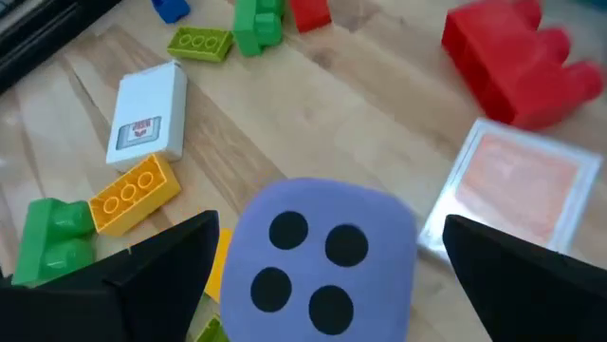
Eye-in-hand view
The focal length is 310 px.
> Would the yellow brick near (146, 186) need a longer hook than the purple die near (317, 284) to pull it in to the camera?
Yes.
> Counting the purple die near (317, 284) and the yellow brick near (146, 186), how many lie further left in the image than the yellow brick near (146, 186): one or none?
None.
> If the arm must stay on the far side of the purple die near (317, 284) from the green brick near (55, 251), which side of the purple die near (317, 284) should it be on, left or right?
Right.
> If a function returns true when its first argument is nearer the camera, does `check(the green brick near (55, 251), the purple die near (317, 284))` return true?
No.
> Suppose the robot wants the green brick near (55, 251) to leave its view as fast as possible. Should it rotate the camera left or right?
Right.
